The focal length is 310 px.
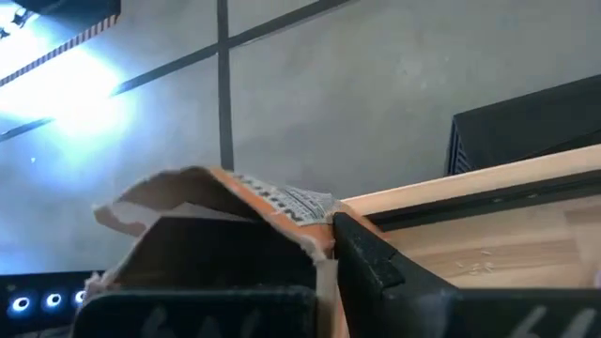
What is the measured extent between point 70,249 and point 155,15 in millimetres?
1573

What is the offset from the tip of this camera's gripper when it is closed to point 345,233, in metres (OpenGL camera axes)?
(0.002, 0.002, 0.023)

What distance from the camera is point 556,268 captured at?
10.37 inches

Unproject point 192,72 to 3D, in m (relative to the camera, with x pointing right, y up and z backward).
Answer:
(-0.643, 0.573, -1.753)

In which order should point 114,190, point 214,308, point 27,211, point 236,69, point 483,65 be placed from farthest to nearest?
point 27,211 > point 114,190 > point 236,69 > point 483,65 > point 214,308

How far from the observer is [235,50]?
1658 mm

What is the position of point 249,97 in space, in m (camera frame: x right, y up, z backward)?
(-0.275, 0.381, -1.552)

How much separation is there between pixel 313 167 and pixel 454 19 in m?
0.850

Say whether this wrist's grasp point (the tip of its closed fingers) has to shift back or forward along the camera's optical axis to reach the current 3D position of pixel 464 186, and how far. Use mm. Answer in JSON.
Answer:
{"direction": "forward", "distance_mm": 185}

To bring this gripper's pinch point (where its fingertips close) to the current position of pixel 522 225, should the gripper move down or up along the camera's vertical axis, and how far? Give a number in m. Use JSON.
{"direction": "down", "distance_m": 0.031}

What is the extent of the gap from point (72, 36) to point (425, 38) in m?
2.694

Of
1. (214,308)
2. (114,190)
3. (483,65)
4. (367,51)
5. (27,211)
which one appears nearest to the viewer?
(214,308)

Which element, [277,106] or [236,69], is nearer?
[277,106]

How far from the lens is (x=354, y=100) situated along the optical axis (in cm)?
133.1

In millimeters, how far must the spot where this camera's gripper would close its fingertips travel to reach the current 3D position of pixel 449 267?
240

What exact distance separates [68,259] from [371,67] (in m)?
2.047

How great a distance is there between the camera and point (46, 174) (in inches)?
83.32

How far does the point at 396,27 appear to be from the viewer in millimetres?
1329

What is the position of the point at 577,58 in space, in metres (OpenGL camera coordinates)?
(0.971, 0.401, -1.069)

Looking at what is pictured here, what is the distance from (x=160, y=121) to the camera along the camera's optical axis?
176.6 cm

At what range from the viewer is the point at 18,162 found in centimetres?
230.3

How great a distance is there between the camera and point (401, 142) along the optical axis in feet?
4.003

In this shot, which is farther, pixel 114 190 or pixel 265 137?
pixel 114 190

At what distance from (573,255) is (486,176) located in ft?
0.308

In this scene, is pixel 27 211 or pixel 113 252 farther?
pixel 27 211

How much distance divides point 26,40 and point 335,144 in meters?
3.129

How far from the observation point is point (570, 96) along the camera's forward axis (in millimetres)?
608
